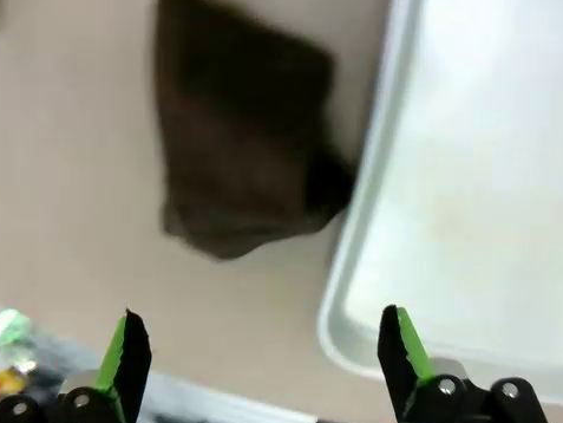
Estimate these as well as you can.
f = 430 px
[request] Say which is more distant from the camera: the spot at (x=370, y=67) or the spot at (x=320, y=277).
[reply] the spot at (x=320, y=277)
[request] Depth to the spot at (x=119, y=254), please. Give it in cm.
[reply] 33.1 cm
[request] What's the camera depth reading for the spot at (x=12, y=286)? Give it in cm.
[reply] 39.2 cm
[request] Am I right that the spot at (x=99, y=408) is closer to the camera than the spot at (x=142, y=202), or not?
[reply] yes
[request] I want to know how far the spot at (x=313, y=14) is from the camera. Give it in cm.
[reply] 21.9 cm
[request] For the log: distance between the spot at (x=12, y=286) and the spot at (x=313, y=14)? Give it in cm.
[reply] 39.7 cm
